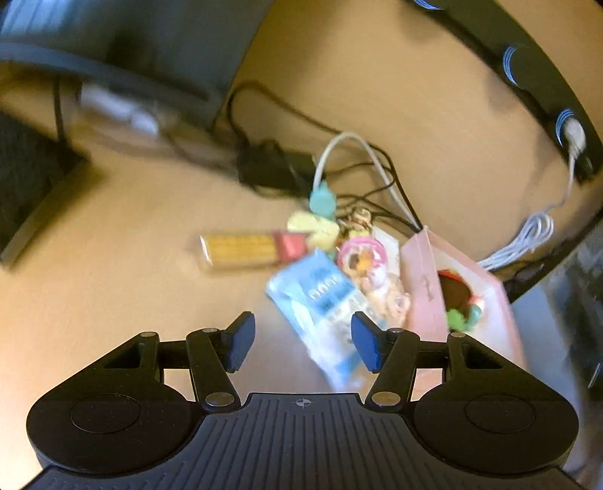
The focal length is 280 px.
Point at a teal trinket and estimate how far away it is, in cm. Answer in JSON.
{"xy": [322, 200], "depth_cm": 30.7}
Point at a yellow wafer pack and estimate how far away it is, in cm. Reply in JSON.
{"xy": [249, 247], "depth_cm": 23.7}
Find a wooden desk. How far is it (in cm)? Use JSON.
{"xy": [113, 234], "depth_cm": 21.1}
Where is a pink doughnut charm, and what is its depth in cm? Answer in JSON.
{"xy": [360, 260], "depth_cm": 30.4}
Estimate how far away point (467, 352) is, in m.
0.078
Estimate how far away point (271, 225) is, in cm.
31.6
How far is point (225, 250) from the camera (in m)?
0.223
